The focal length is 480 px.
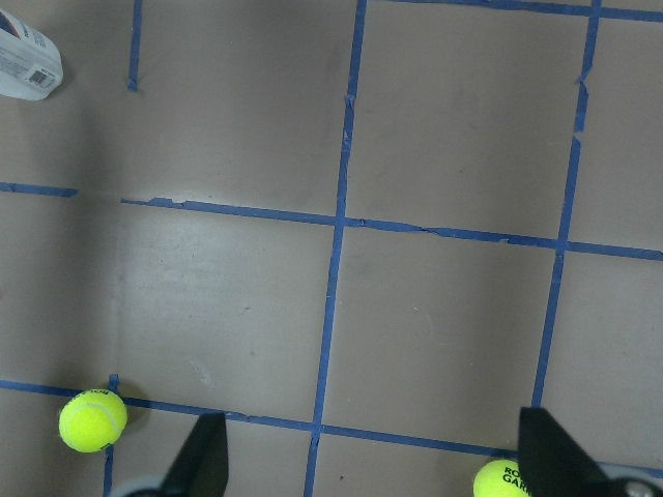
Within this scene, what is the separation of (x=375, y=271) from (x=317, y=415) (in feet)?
0.59

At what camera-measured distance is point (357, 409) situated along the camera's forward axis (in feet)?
1.78

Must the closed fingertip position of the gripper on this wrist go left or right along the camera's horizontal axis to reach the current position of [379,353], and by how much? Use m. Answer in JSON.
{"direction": "right", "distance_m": 0.036}

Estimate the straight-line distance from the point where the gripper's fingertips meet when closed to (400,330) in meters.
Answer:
0.38

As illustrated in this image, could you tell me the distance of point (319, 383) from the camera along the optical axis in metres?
0.54

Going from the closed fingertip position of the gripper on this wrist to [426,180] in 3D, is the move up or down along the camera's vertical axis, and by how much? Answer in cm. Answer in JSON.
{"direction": "up", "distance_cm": 12.9}

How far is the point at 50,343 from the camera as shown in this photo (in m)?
0.57

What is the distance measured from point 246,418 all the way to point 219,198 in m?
0.26

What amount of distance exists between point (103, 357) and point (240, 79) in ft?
1.18

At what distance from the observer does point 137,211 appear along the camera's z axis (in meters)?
0.54

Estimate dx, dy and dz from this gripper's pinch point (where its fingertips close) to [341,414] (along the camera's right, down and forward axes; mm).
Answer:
(-7, 133, 386)

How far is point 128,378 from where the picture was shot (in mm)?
562

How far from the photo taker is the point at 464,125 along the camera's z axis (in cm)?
50.4

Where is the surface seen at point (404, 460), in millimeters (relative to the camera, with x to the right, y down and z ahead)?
(76, 245, 545)

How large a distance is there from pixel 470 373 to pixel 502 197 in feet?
0.64

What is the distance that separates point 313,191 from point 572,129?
27.8 centimetres

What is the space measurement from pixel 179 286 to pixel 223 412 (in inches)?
6.13

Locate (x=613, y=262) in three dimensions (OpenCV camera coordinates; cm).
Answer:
(29.2, 1.8, 50.5)

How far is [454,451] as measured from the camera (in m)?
0.54

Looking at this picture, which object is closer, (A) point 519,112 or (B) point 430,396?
(A) point 519,112

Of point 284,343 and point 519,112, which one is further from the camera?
point 284,343

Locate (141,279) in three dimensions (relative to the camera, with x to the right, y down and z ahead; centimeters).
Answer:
(-22.5, 3.9, 54.9)

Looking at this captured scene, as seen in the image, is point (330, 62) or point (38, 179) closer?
point (330, 62)

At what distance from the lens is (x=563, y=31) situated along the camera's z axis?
487 mm

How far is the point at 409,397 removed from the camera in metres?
0.54
